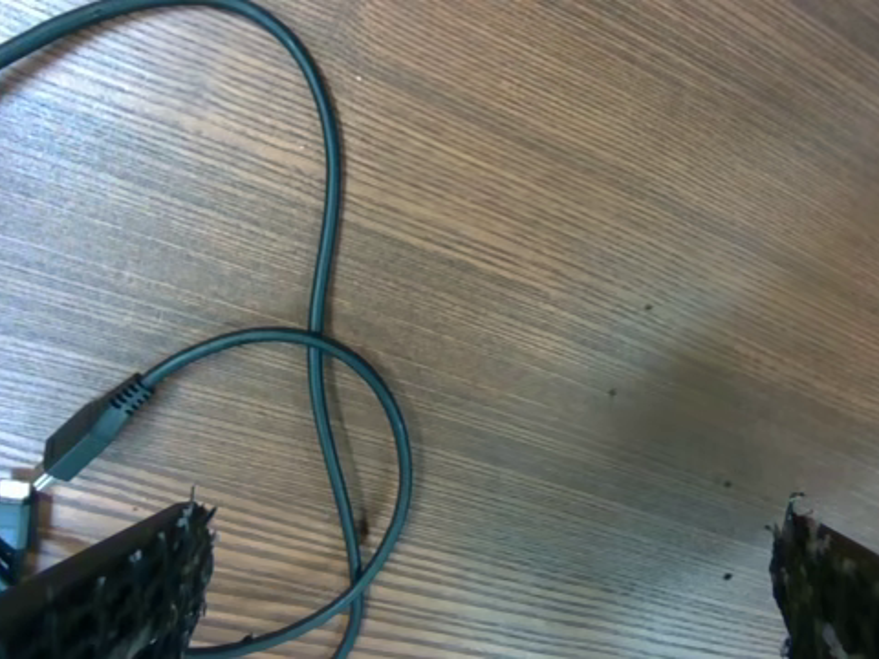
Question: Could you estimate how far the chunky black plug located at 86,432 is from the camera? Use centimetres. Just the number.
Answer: 20.6

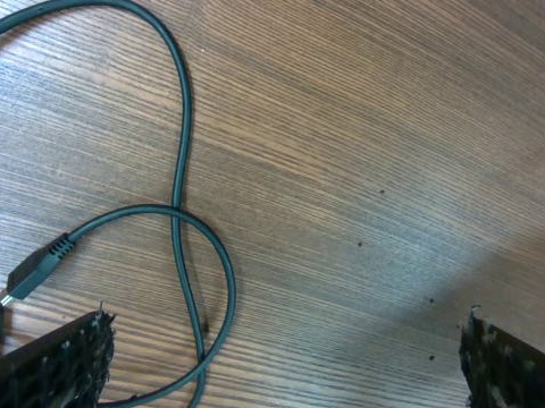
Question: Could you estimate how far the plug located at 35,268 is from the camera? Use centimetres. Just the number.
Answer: 20.7

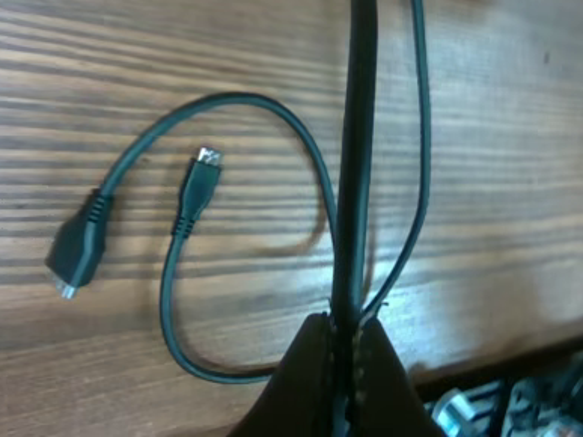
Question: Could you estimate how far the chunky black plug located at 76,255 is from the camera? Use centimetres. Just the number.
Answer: 21.6

